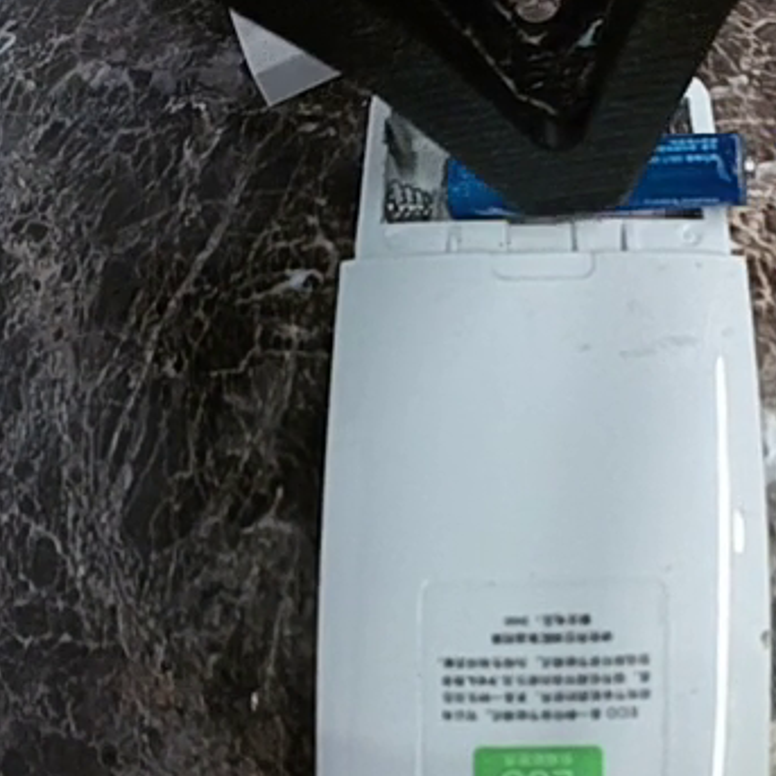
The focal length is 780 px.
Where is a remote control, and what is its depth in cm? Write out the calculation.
Position in the image: (541, 602)
Opposite edges: (322, 533), (765, 533)
Apparent size = 765 - 322 = 443 px
Actual size ≈ 5.3 cm
Distance from the camera = focal length · actual size / apparent size = 780 · 5.3 / 443 = 9.3 cm
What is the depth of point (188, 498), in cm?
11.2
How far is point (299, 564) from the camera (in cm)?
10.8
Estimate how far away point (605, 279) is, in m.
0.097
